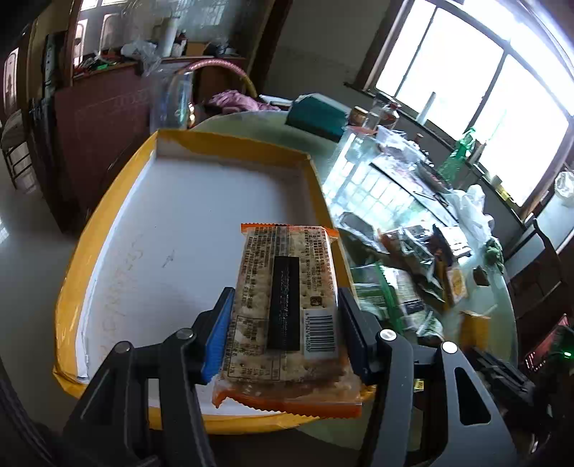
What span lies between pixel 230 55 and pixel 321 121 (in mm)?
1232

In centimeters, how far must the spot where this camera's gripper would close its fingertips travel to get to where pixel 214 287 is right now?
7.7

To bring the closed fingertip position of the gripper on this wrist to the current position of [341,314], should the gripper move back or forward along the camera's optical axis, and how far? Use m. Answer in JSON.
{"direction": "back", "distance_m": 0.031}

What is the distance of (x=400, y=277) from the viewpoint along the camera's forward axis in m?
0.217

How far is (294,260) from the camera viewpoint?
0.415 feet

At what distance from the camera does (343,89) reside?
1.382 metres

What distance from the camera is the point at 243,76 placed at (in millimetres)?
1195

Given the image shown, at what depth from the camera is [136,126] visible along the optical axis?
854mm

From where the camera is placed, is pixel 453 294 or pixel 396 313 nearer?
pixel 396 313

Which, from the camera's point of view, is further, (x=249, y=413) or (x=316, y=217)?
(x=316, y=217)

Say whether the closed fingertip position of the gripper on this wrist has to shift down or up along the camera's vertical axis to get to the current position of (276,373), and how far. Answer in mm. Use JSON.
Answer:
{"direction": "down", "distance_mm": 22}

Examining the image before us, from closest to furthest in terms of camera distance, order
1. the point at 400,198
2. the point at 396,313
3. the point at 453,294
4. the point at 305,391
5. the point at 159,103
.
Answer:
the point at 305,391 < the point at 396,313 < the point at 453,294 < the point at 159,103 < the point at 400,198

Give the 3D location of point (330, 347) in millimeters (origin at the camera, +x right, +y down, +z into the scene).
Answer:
(21, 49, 87)

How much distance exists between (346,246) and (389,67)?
5.834 ft

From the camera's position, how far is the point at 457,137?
115.7cm

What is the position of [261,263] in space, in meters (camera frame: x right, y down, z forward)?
(-0.013, 0.015, 0.126)

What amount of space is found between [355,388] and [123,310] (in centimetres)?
17.0

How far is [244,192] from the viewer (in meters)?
0.266

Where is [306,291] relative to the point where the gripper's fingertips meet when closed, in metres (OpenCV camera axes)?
(0.011, -0.007, -0.019)

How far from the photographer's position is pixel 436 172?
676mm

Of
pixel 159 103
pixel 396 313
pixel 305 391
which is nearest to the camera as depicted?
pixel 305 391

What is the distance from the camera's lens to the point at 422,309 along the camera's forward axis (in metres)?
0.211

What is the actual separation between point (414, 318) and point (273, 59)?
6.569 feet

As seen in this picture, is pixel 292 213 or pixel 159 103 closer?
pixel 292 213

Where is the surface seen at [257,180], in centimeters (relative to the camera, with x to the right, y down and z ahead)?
(-3.7, -7.5, 28.7)

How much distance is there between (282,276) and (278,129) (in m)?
0.449

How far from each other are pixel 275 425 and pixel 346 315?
0.094 metres
